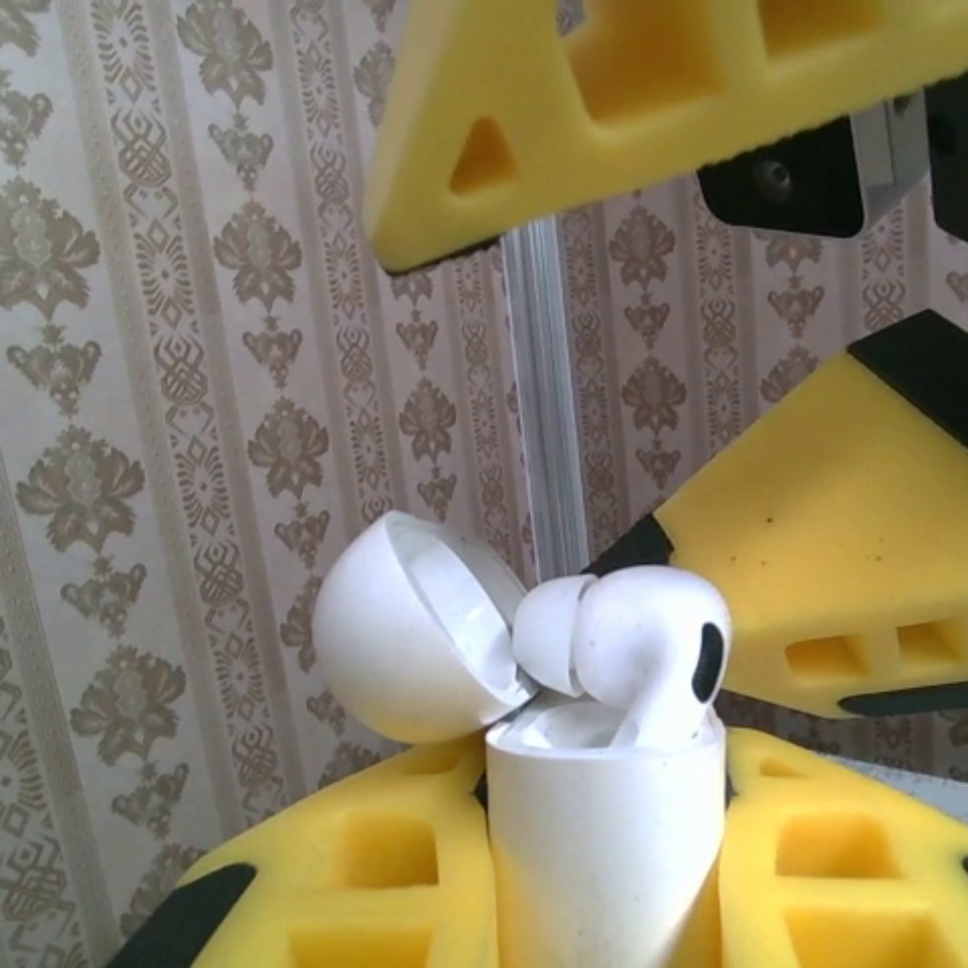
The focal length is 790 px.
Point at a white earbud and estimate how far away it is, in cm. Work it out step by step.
Location: (638, 640)
Opposite edges: (517, 657), (727, 657)
Size in the image = 727 - 517 = 210 px
Physical size ≈ 1.8 cm
Distance from the camera = focal length * physical size / size in the image = 790 * 1.8 / 210 = 6.8 cm
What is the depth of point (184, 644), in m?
0.507
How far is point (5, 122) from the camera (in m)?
0.417
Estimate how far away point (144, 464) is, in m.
0.484
